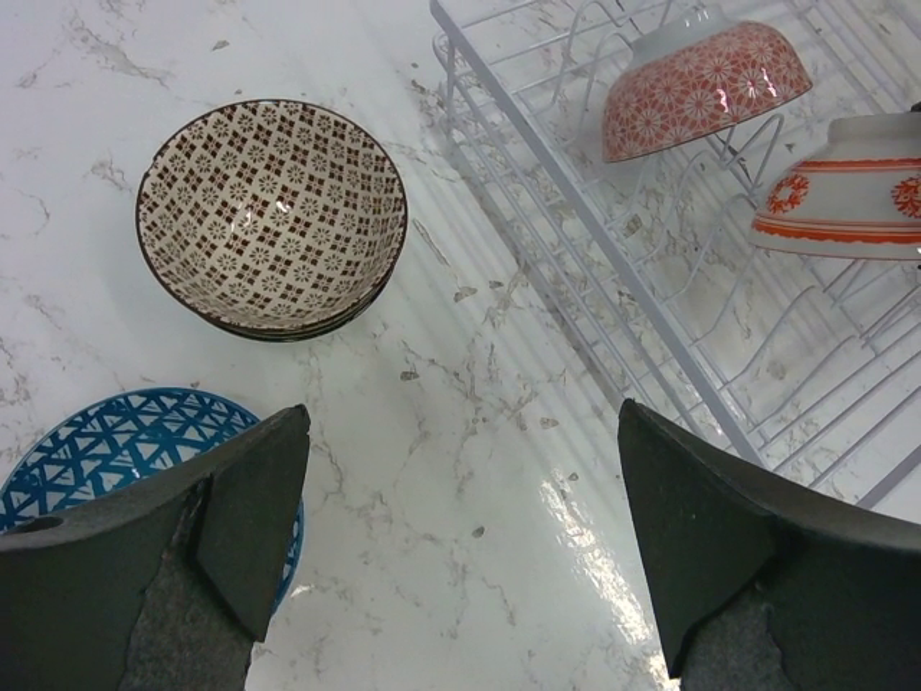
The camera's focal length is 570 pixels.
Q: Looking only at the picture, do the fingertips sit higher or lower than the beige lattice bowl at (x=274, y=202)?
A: In the picture, the fingertips appear lower than the beige lattice bowl at (x=274, y=202).
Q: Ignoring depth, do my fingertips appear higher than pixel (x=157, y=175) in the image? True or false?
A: False.
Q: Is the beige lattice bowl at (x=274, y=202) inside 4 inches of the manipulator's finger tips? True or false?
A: False.
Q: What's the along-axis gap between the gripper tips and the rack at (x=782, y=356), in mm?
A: 153 millimetres along the approach axis.
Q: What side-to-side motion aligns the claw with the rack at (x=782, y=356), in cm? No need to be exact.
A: 21 centimetres right.
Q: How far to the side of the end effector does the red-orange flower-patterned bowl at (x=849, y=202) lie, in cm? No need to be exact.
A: Approximately 17 centimetres right.
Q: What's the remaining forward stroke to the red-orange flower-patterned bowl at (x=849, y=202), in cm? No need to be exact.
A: Approx. 13 centimetres.
